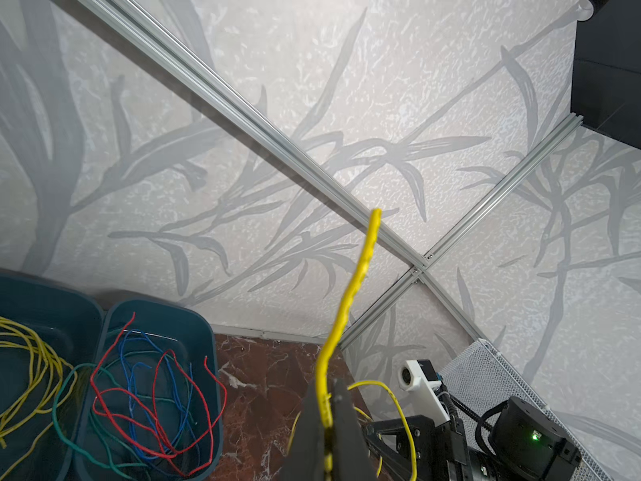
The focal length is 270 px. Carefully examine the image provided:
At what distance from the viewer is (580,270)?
2.108 feet

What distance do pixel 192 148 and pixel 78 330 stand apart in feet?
0.925

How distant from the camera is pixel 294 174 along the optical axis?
1.592 ft

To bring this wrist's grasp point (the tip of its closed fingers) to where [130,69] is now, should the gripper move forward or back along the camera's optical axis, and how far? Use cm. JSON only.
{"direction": "forward", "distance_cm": 21.3}

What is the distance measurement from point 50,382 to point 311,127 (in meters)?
0.469

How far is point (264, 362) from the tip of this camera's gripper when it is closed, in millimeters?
587

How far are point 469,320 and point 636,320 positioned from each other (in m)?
0.324

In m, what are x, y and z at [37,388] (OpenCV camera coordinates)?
(-0.337, 0.165, 0.333)

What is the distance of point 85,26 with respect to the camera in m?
0.274

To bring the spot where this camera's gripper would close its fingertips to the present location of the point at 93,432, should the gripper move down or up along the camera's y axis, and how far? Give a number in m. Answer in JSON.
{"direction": "down", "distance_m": 0.167}

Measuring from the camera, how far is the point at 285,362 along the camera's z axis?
671 mm

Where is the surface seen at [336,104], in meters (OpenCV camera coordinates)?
(0.027, -0.205, 0.437)

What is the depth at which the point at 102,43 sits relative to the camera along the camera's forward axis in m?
0.286

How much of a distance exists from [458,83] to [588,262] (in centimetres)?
52.7

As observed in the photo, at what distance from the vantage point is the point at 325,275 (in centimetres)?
70.9

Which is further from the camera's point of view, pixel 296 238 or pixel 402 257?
pixel 402 257

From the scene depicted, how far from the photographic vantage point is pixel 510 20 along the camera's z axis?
0.469 metres

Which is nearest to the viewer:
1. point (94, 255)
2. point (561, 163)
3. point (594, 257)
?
point (94, 255)

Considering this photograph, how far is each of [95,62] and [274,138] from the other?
0.658ft

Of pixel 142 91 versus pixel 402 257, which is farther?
pixel 402 257

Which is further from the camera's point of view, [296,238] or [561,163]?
[561,163]

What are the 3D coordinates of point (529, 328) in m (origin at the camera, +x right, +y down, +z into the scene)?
(0.533, 0.210, 0.672)

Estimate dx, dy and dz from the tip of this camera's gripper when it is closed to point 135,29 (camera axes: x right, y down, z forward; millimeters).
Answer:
(-181, -241, 172)

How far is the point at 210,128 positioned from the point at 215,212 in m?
0.134

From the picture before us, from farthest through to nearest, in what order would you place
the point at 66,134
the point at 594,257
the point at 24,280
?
the point at 594,257
the point at 24,280
the point at 66,134

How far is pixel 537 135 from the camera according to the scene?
728 mm

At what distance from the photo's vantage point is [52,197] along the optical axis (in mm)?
350
